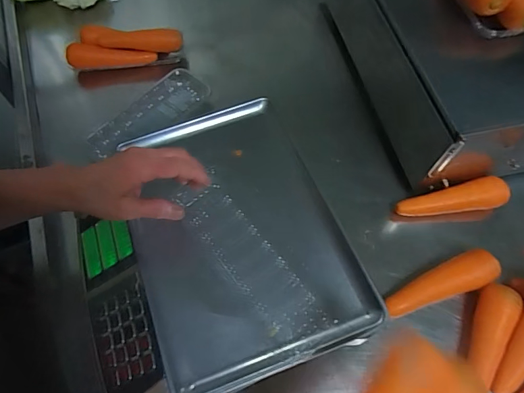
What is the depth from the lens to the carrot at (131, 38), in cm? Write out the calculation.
Edge pixels: (80, 37), (183, 41)
True span parallel to the image plane ~ 19.8 cm
Span in pixels = sqrt((183 - 80)**2 + (41 - 37)**2) = 103 px
Focal length ~ 390 px
Depth = focal length * true span / span in pixels = 390 * 19.8 / 103 = 75.0 cm
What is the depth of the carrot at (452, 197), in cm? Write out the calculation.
Edge pixels: (397, 215), (507, 184)
True span parallel to the image plane ~ 17.2 cm
Span in pixels = sqrt((507 - 397)**2 + (215 - 184)**2) = 114 px
Depth = focal length * true span / span in pixels = 390 * 17.2 / 114 = 58.8 cm
